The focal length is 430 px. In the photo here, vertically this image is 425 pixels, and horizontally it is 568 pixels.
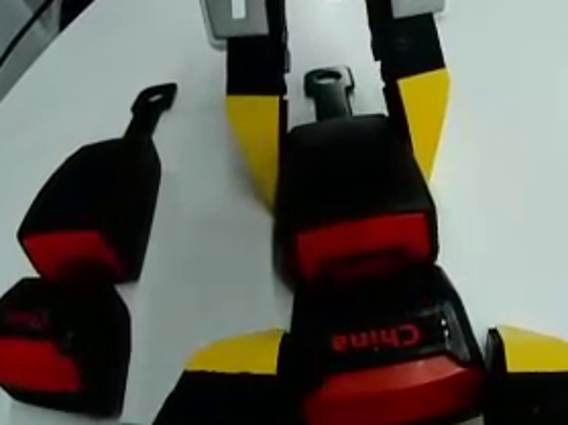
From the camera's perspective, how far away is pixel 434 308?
0.110 meters

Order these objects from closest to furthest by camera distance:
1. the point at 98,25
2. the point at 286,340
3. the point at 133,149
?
the point at 286,340 < the point at 133,149 < the point at 98,25

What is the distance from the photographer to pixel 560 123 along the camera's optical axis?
0.607 ft

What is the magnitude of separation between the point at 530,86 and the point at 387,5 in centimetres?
12.0

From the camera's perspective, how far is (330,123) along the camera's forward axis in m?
0.175

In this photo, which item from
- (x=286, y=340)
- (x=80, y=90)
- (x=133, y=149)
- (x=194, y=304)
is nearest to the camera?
(x=286, y=340)

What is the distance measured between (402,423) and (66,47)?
0.462m

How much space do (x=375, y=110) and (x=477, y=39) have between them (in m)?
0.116

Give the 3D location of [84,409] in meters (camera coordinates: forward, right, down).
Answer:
(0.120, -0.067, 0.065)

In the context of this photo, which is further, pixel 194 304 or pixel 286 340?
pixel 194 304

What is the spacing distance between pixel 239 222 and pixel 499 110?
14.4 cm

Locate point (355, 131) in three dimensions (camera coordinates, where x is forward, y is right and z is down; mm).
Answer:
(163, 27, -32)

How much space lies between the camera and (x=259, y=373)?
0.091m

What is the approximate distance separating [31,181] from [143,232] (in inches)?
4.50

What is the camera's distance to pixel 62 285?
14.2 cm

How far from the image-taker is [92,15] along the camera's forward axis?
1.548 ft

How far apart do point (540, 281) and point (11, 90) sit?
17.65 inches

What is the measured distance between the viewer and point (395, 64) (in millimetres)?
156

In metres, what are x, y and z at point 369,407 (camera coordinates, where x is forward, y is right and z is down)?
(0.099, 0.019, 0.050)

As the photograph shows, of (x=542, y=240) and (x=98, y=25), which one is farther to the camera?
(x=98, y=25)

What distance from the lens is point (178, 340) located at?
0.146 meters

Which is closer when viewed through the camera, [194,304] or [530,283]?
[530,283]

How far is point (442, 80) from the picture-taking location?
0.157 meters
